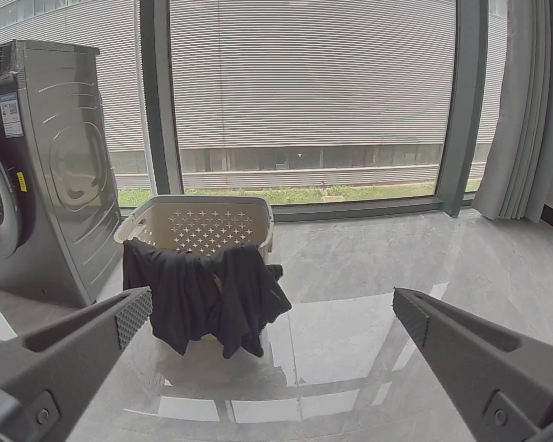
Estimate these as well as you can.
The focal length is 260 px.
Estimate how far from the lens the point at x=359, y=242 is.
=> 1.138 m
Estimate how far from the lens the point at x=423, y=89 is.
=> 1.074 m
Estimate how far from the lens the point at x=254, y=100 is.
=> 1.044 m
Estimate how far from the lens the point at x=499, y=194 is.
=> 1.111 m
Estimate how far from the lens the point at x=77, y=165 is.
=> 0.663 m
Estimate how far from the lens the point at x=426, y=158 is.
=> 1.274 m
